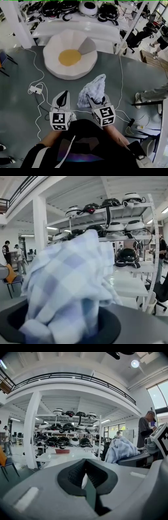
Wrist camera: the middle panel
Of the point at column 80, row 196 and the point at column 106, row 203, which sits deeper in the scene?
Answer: the point at column 80, row 196
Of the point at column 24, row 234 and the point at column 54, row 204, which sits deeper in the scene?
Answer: the point at column 24, row 234
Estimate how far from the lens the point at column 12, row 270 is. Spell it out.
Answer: one hundred thirty-four centimetres
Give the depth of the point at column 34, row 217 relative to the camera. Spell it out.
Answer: one hundred forty-eight centimetres
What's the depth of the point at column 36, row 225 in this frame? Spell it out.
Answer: one hundred fifty centimetres
